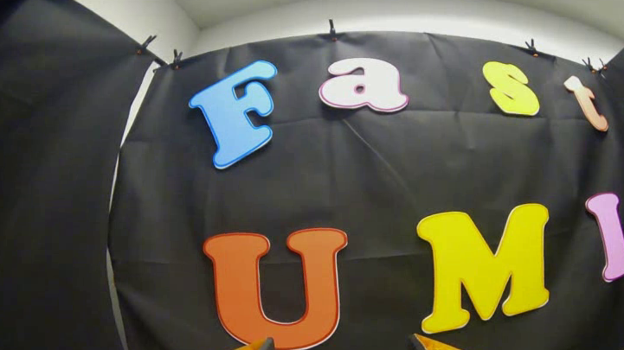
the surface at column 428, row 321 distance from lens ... 45 cm.
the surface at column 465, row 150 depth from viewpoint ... 58 cm.
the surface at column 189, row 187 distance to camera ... 64 cm.
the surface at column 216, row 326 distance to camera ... 49 cm.
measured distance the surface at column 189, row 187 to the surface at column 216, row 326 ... 37 cm.
